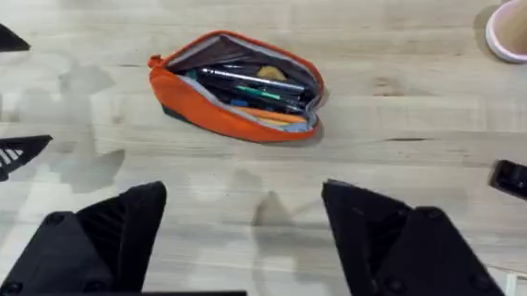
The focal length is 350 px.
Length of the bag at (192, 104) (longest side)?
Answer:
8.5 inches
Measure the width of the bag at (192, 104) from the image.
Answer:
4.7 inches
